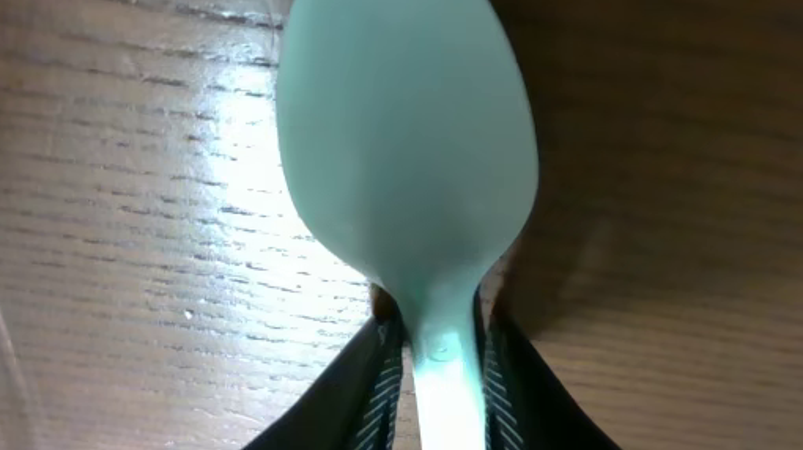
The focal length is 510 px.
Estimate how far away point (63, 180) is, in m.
0.08
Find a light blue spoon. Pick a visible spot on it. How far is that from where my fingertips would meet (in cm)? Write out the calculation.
Where the fingertips would meet: pixel (435, 355), depth ≈ 9.5 cm
Light blue spoon: pixel (403, 115), depth ≈ 7.1 cm
Ahead = object depth - fingertip depth = 7.1 - 9.5 = -2.4 cm
Right of the fingertips ≈ -0.4 cm
Down from the fingertips ≈ -4.2 cm
Distance = √(ahead² + right² + down²) = √((-2.4)² + (-0.4)² + (-4.2)²) = 4.9 cm
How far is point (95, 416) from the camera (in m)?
0.11
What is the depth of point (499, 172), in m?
0.07
